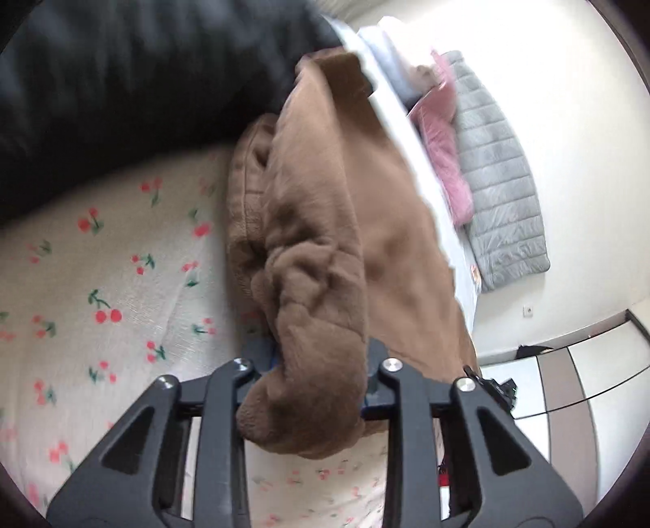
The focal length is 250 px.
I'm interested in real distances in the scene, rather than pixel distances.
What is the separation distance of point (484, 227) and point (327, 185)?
1595mm

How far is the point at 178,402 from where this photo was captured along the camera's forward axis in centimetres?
6.1

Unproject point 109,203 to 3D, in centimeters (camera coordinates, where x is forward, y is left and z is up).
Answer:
(7.8, 8.9, 2.3)

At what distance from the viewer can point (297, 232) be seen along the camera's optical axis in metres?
0.09

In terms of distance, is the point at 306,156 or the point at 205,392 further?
the point at 306,156

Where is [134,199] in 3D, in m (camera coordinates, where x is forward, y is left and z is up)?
(0.088, 0.082, 0.026)

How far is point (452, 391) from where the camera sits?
6.6cm

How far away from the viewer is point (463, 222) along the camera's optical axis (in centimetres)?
109.5

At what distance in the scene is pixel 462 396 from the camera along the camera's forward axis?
0.06m

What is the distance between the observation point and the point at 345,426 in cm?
6.5

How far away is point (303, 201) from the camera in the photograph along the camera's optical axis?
90 millimetres

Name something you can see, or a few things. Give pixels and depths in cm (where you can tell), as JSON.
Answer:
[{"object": "cherry-print sheet", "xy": [93, 284]}, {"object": "black quilted coat", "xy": [121, 81]}, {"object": "grey padded headboard", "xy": [503, 191], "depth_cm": 120.2}, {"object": "brown garment", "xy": [349, 211]}]

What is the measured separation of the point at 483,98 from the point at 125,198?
6.063 feet

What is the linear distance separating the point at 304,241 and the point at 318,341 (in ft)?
0.12

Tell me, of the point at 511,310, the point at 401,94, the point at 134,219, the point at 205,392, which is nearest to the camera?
the point at 205,392

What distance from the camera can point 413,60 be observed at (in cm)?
85.7

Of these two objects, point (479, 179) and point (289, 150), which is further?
point (479, 179)

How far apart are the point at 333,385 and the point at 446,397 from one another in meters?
0.04
